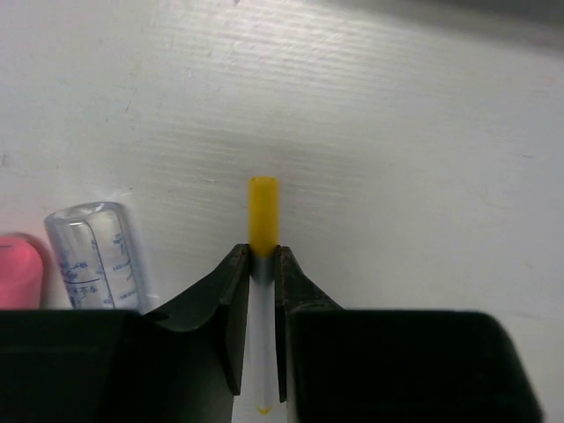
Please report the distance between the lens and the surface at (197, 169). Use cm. about 17.5 cm
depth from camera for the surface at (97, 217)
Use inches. about 6.5 in
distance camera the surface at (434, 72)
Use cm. about 16.1 cm
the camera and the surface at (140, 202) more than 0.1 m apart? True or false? true
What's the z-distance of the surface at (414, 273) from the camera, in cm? about 19.5 cm
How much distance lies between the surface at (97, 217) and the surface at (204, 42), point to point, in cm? about 9.6 cm
